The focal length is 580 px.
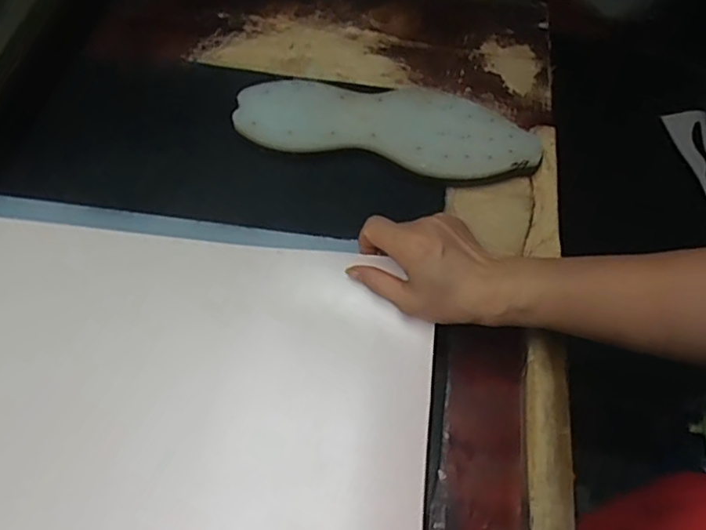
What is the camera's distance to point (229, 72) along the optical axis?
60.4 centimetres

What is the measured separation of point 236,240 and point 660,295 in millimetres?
321

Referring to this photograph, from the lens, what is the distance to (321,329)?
1.490 feet

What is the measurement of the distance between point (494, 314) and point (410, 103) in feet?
0.84

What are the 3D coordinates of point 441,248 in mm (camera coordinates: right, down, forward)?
(63, -12, 410)

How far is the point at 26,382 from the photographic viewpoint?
1.496 ft

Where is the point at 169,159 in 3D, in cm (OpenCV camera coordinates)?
(-16.6, -9.6, 53.7)

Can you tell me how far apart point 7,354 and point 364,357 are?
10.71 inches

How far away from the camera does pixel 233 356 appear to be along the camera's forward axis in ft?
1.54

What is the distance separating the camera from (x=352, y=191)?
0.54m

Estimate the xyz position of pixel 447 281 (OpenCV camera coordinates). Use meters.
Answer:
(0.067, 0.012, 0.405)

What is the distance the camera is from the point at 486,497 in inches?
16.36

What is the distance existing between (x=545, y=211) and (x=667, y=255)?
0.15 meters

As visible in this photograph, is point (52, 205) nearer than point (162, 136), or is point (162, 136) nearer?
point (52, 205)

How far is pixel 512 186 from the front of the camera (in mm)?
554

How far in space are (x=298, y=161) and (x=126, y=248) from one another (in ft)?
0.55

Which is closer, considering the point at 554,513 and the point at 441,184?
the point at 554,513

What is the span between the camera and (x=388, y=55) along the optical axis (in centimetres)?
63.9

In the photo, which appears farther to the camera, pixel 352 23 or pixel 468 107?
pixel 352 23

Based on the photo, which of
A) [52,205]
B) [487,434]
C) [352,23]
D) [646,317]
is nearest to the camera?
[646,317]

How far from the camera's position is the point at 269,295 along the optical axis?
465 mm

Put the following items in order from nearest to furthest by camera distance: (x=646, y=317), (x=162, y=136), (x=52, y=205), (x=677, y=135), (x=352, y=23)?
(x=646, y=317), (x=52, y=205), (x=162, y=136), (x=352, y=23), (x=677, y=135)

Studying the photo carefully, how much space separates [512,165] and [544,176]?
0.122 ft
